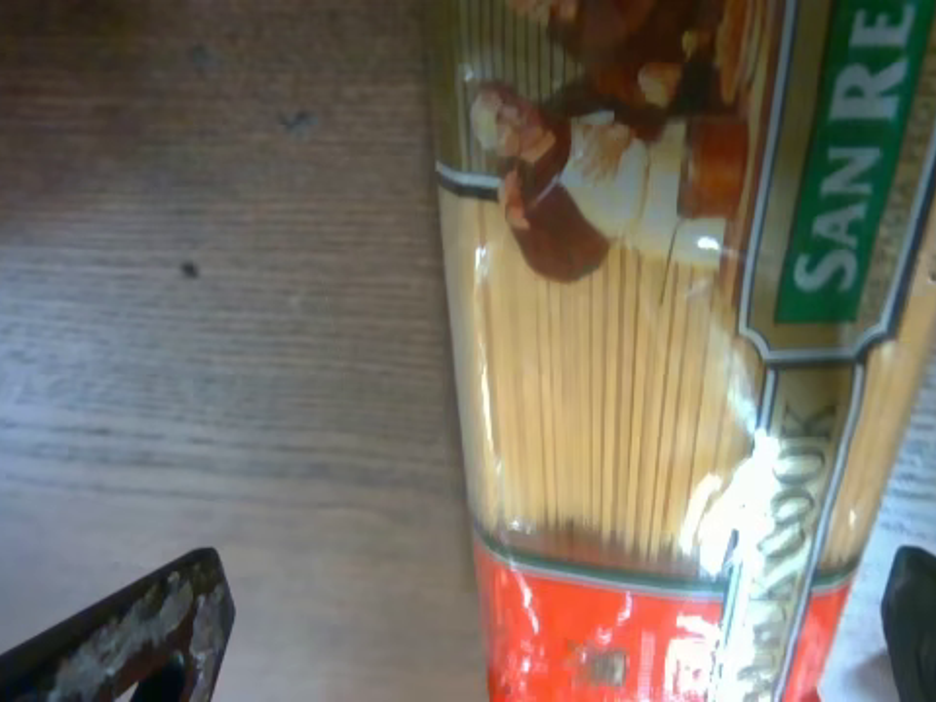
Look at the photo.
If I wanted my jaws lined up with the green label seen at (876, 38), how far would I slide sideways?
Right: 39 mm

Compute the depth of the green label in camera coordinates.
78 mm

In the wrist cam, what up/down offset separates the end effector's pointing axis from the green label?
Up: 74 mm

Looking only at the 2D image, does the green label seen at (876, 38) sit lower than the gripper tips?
No

